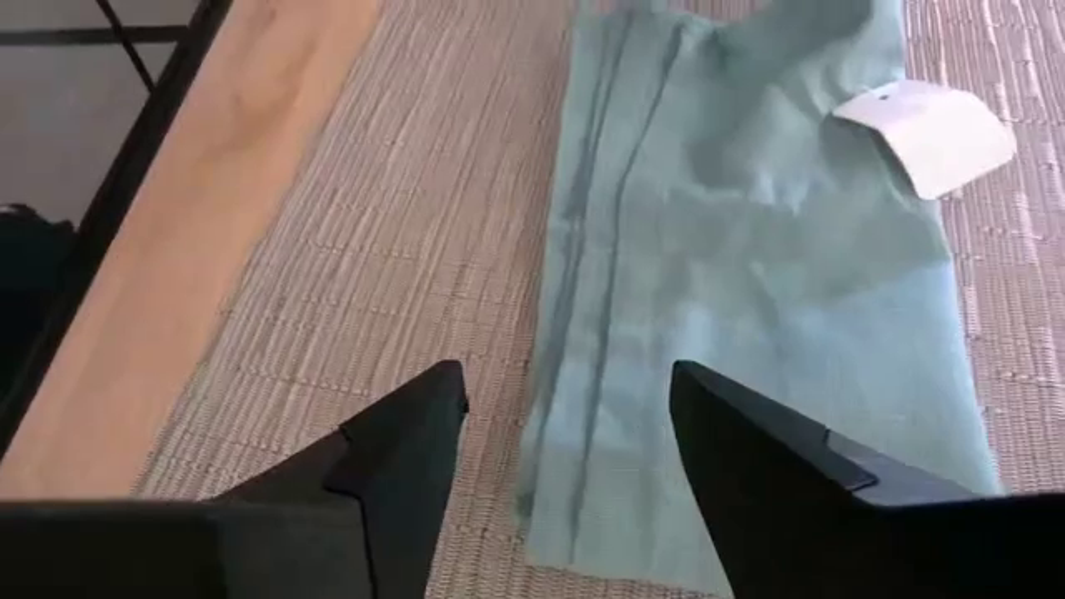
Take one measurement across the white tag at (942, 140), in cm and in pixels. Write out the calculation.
Actual size ≈ 4.3 cm
Endpoints: (885, 86), (979, 176)
Size in pixels = √((979 - 885)² + (176 - 86)²) = 130 px
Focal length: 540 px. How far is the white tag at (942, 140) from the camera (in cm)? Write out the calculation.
Depth = focal length · actual size / size in pixels = 540 · 4.3 / 130 = 17.9 cm
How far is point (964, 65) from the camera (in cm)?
22.4
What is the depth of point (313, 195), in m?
0.231
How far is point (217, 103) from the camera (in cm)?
26.4
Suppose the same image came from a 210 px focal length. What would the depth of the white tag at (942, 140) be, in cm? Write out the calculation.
Depth = focal length · actual size / size in pixels = 210 · 4.3 / 130 = 6.9 cm
